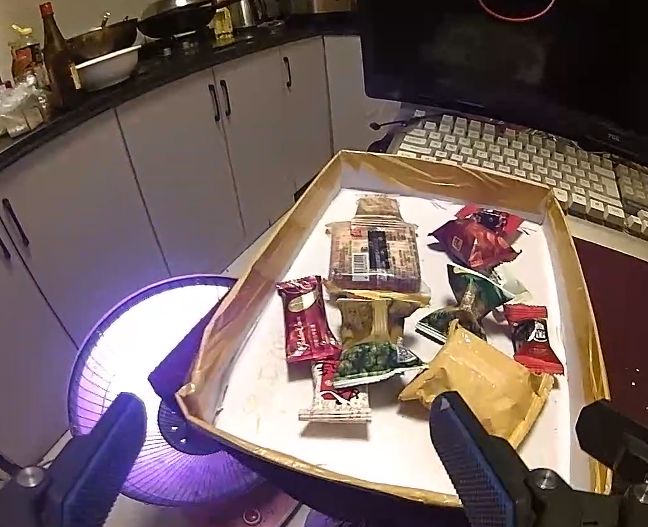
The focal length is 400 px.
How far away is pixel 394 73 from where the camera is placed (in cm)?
48.3

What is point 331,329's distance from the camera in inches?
10.03

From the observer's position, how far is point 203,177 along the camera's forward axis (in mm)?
1164

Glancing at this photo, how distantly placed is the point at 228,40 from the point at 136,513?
1.535m

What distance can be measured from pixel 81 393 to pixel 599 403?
1.887 ft

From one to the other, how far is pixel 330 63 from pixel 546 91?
1416 mm

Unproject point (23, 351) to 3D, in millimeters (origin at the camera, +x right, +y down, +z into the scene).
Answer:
(-708, 198, 716)

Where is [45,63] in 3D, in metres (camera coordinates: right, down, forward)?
(-0.599, -0.464, 0.629)

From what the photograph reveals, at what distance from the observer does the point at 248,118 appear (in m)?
1.279

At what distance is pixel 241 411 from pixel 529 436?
0.548ft

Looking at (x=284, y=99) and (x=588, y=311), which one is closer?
(x=588, y=311)

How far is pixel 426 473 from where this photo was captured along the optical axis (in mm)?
176

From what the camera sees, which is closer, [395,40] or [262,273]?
[262,273]

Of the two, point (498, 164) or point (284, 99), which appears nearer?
point (498, 164)

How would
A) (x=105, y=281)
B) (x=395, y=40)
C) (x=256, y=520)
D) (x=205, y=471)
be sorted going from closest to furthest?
(x=395, y=40) → (x=205, y=471) → (x=256, y=520) → (x=105, y=281)

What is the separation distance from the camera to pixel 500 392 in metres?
0.184

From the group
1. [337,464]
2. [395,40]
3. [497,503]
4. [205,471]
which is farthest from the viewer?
[205,471]

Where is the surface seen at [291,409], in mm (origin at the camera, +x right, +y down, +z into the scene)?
(-18, 81, 209)

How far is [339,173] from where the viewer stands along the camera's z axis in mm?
389

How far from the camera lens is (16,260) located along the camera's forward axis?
666mm

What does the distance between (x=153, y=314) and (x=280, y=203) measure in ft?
3.830

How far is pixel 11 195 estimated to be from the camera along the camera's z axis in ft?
2.039

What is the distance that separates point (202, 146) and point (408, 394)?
1101 millimetres
